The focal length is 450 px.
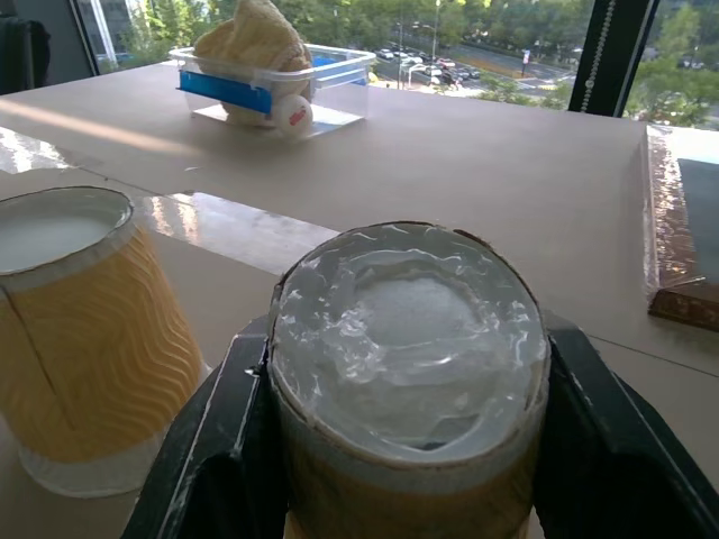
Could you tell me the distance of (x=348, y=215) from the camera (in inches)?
11.81

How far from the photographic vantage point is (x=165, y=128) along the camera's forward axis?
477 mm

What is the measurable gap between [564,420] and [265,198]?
29.0cm

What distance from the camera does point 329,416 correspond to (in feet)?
0.20

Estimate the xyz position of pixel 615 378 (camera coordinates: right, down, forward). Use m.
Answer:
(0.039, 0.016, 0.066)

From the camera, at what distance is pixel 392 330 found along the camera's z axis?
0.07 metres

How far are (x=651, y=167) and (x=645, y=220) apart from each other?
8.3 centimetres

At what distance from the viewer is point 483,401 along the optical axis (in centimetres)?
6.2

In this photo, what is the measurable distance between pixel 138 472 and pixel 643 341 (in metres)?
0.21

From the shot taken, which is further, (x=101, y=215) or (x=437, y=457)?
(x=101, y=215)

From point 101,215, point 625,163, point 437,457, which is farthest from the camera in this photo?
point 625,163

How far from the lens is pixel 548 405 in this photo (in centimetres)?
6.8

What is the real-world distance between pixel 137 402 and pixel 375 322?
0.11m

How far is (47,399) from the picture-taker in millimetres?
129

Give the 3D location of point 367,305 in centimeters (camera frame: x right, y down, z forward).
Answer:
(0.3, 0.6, 7.3)

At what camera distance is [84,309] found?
0.12 meters

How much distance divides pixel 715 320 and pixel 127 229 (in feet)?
0.83

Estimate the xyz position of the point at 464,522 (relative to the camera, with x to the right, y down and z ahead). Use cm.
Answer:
(1.6, 3.6, 6.2)

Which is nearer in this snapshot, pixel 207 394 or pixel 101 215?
pixel 207 394

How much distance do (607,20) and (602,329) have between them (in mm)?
628

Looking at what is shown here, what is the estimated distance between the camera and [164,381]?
0.15 meters

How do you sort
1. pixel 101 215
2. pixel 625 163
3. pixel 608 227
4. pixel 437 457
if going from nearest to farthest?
pixel 437 457, pixel 101 215, pixel 608 227, pixel 625 163

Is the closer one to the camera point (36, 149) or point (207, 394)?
point (207, 394)
